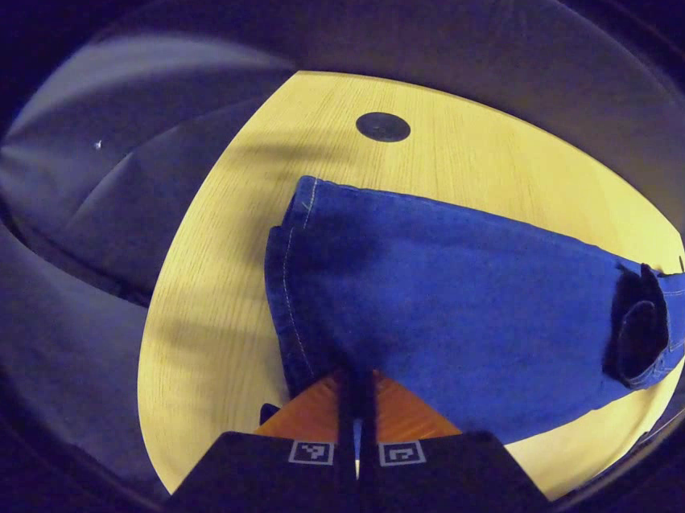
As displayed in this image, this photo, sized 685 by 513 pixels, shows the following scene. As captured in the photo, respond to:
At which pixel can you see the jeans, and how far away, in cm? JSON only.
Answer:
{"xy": [456, 304], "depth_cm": 15.2}

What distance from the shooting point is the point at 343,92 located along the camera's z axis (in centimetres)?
25.1

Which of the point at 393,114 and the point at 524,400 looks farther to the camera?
the point at 393,114

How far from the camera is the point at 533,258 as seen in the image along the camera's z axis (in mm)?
169

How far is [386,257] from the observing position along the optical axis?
16.5 cm

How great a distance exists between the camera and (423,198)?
189mm

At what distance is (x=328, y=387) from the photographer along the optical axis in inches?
4.45

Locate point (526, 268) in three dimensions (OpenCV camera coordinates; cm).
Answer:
(14.3, 1.1, 16.5)

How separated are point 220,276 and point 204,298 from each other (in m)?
0.021

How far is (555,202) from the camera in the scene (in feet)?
0.668

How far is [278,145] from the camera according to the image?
0.212m

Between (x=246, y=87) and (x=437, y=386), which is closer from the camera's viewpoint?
(x=437, y=386)

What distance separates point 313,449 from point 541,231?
9.67 inches

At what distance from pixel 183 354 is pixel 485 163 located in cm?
32.0

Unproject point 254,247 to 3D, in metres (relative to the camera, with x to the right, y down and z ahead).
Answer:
(-0.061, -0.007, 0.172)

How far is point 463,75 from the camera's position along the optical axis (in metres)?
0.222

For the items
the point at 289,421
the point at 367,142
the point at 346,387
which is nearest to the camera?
the point at 289,421

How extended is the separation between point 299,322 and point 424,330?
3.01 inches
